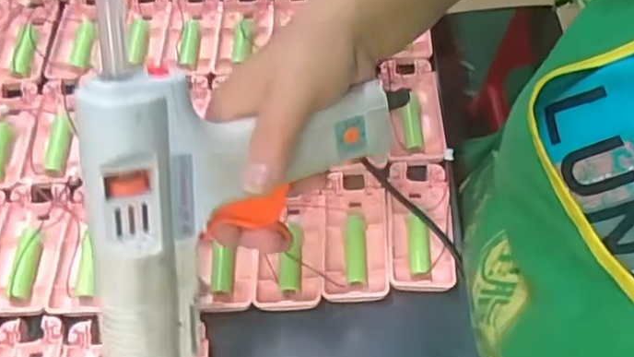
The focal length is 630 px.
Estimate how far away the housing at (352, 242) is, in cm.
44.4
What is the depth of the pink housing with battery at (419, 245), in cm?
44.5
